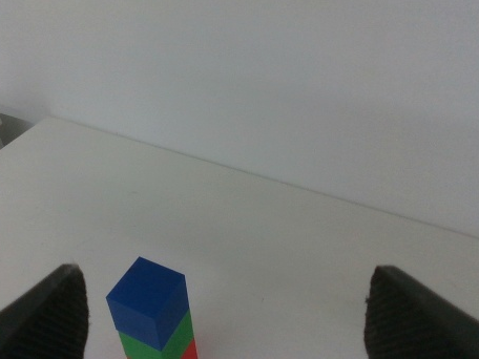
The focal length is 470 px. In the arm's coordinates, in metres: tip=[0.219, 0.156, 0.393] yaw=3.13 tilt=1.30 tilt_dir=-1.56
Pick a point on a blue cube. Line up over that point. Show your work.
Blue cube: at (147, 298)
Where the gripper would land: below the image
Offset right in the image ≈ -0.065 m
Offset up in the image ≈ 0.174 m
Image right, in the arm's axes = (cos(yaw), sin(yaw)) = (cos(3.13), sin(3.13)) = (-1.000, 0.012)
Image up, in the arm's axes = (-sin(yaw), cos(yaw)) = (-0.012, -1.000)
Move = offset right · image right + offset up · image up = -0.065 · (-1.000, 0.012) + 0.174 · (-0.012, -1.000) = (0.063, -0.175) m
Goal = tip + move = (0.219, 0.156) + (0.063, -0.175) = (0.282, -0.019) m
Length of the move = √(0.063² + (-0.175)²) = 0.186 m
Lined up already (within 0.02 m)? 0.186 ≥ 0.02, so no
